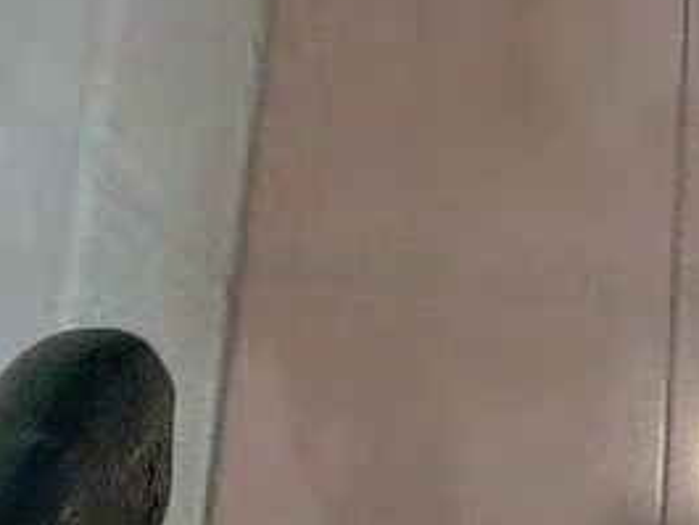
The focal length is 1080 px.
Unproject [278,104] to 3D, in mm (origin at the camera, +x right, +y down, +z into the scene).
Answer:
(-47, -107, 747)

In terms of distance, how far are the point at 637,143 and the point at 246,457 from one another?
0.33 meters

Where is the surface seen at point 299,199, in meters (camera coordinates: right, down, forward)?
(-0.032, -0.041, 0.725)

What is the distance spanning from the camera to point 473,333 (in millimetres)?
687

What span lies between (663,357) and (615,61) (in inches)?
7.98

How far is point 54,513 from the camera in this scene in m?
0.07

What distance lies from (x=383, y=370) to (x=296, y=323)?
65 mm

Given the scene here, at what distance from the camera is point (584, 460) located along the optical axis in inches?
26.09

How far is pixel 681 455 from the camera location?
658 mm

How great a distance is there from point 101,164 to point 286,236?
0.23 m

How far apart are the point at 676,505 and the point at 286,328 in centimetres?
27.4

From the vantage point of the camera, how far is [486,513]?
668mm

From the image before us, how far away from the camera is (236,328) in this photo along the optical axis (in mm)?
710

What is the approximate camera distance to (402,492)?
0.67m

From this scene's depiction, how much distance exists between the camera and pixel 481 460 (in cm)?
67.0

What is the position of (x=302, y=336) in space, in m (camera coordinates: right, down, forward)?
(-0.030, 0.049, 0.702)

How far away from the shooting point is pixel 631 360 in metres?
0.67
